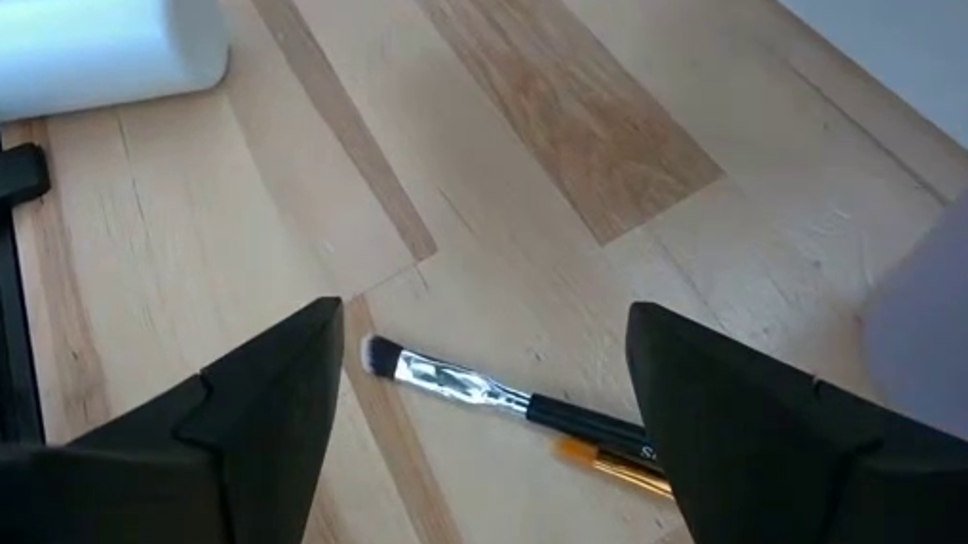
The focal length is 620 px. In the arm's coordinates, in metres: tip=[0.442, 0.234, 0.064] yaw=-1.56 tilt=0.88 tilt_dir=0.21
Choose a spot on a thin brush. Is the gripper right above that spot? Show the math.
Thin brush: pixel (514, 404)
Going straight down, the gripper lands at: (525, 406)
Gap right in the picture ≈ -0.003 m
Gap up in the picture ≈ 0.001 m
Picture right, in the arm's axes = (cos(yaw), sin(yaw)) = (cos(-1.56), sin(-1.56)) = (0.011, -1.000)
Picture up, in the arm's axes = (-sin(yaw), cos(yaw)) = (1.000, 0.011)
Move = gap right · picture right + gap up · picture up = -0.003 · (0.011, -1.000) + 0.001 · (1.000, 0.011) = (0.001, 0.003) m
Target = tip + move = (0.442, 0.234) + (0.001, 0.003) = (0.443, 0.237) m
Distance to move = √(0.001² + 0.003²) = 0.003 m
Lined up (within 0.02 m)? 0.003 < 0.02, so yes
